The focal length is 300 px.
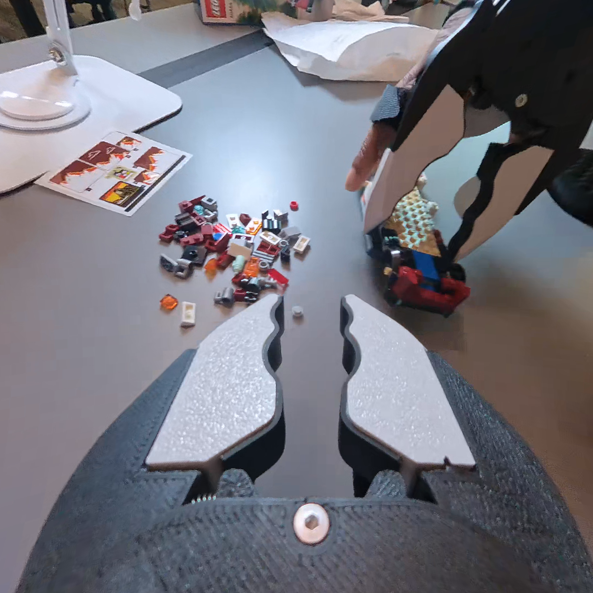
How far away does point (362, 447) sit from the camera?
0.217ft

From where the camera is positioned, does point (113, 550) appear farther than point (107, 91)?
No

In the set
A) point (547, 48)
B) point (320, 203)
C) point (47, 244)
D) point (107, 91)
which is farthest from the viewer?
point (107, 91)

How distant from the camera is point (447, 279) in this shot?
0.191 metres

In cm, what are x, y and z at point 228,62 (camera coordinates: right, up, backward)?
(-8.9, 31.4, -43.9)

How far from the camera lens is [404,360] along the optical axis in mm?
88

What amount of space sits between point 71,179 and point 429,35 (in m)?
0.492

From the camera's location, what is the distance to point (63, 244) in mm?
231

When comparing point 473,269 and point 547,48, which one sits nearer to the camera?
point 547,48

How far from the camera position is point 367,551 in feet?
0.141

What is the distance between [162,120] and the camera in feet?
1.117

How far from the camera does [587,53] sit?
0.495ft

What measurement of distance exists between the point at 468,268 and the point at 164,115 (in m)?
0.340

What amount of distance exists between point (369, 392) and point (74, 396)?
0.172 meters

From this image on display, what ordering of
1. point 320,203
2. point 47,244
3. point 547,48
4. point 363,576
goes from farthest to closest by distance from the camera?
1. point 320,203
2. point 47,244
3. point 547,48
4. point 363,576

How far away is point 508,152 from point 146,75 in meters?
0.411

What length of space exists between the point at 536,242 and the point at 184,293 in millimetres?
316

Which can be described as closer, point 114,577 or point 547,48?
point 114,577

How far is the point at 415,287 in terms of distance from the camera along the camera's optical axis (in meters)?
0.178

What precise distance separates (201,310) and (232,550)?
0.174 meters

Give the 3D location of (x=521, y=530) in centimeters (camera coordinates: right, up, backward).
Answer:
(4.0, -4.2, -4.7)

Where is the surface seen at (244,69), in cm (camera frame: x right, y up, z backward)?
(-6.7, 29.8, -43.1)

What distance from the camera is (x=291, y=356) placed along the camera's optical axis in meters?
0.191
